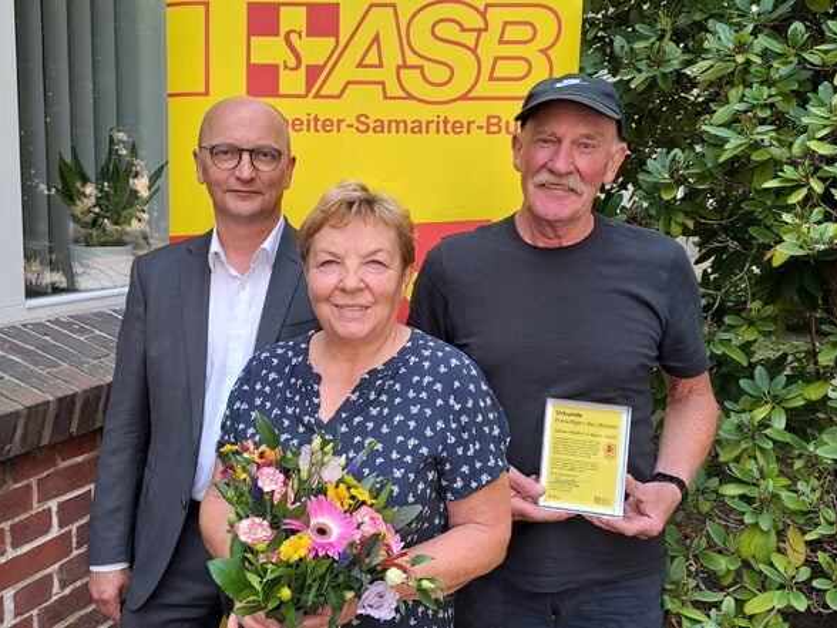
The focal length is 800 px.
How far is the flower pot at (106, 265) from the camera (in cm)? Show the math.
Opposite edges: (70, 257), (134, 257)
True size ≈ 27.0 cm
Size in pixels = 134 − 70 = 64 px
Distance = focal length × true size ÷ size in pixels = 800 × 27.0 ÷ 64 = 337.5 cm
